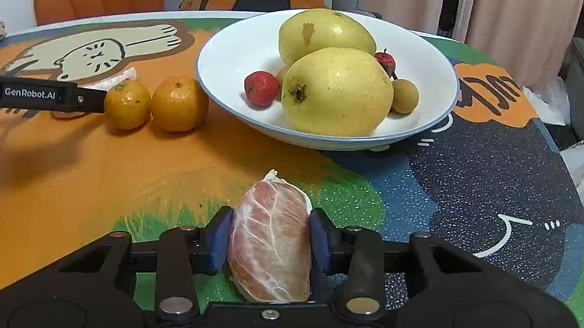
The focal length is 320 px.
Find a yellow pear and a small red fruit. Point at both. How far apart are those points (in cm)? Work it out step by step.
Yellow pear: at (338, 91), depth ≈ 16.6 cm
Small red fruit: at (260, 84), depth ≈ 22.5 cm
Offset in the image plane ≈ 4.6 cm
Depth offset = 22.5 − 16.6 = 5.9 cm
Straight-line distance = √(offset in the image plane² + depth offset²) = √(4.6² + 5.9²) = 7.5 cm
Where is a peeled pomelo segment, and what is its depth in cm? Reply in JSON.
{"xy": [269, 249], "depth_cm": 11.6}
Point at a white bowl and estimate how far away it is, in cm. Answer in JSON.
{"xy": [245, 47], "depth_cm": 27.9}
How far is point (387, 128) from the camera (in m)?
0.216
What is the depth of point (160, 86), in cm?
22.0
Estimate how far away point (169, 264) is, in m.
0.073
